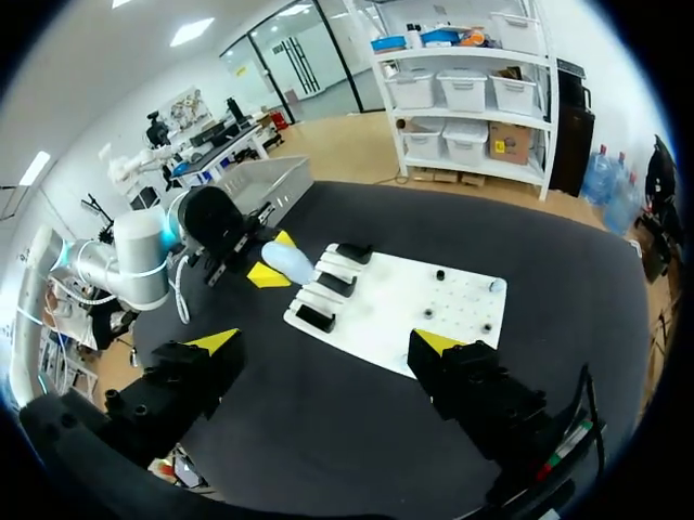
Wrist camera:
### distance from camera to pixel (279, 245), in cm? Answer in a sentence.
I'd estimate 21.5 centimeters.

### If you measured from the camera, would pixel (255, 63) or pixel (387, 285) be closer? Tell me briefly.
Pixel (387, 285), I think.

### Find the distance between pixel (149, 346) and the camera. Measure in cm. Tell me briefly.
41.0 centimeters, roughly.

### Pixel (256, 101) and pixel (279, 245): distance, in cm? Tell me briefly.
Somewhere around 499.7 centimeters.

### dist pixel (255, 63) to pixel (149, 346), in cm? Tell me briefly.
Roughly 468.8 centimeters in a straight line.

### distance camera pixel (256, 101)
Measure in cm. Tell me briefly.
Approximately 379.4 centimeters.

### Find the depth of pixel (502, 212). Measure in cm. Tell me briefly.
Estimated at 32.1 centimeters.

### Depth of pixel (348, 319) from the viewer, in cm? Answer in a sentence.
The camera is 30.4 centimeters from pixel (348, 319).

